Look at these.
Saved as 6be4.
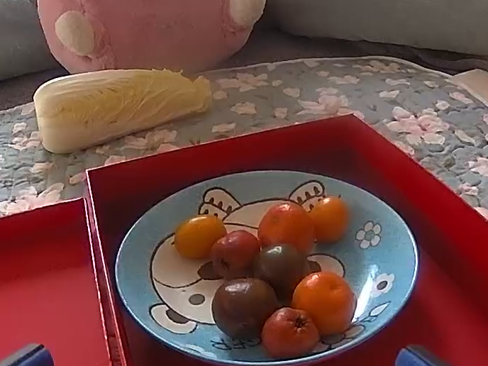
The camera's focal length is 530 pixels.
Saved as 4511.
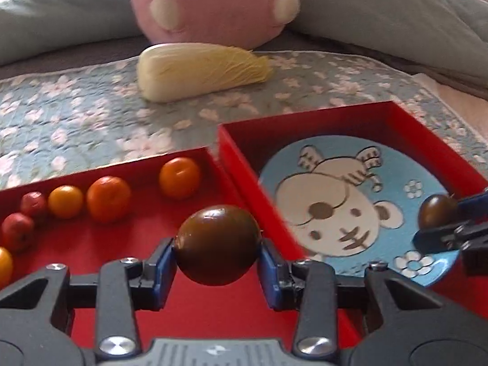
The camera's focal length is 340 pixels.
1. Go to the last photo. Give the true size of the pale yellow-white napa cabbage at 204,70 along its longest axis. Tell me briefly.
close to 17.8 centimeters
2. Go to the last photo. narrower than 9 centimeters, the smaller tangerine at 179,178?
yes
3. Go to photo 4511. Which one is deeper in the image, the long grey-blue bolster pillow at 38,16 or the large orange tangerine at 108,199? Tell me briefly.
The long grey-blue bolster pillow, I'd say.
